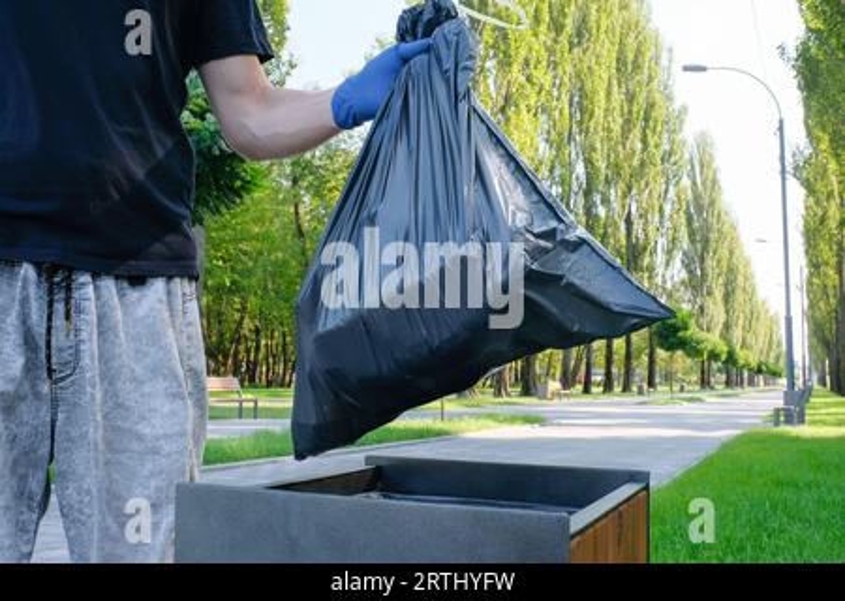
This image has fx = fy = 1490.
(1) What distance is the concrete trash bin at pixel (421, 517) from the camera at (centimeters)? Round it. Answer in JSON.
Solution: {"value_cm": 191}
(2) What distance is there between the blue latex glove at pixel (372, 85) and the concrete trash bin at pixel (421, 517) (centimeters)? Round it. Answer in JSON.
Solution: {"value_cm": 61}
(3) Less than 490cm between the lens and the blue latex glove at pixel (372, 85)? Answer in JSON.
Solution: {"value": true}
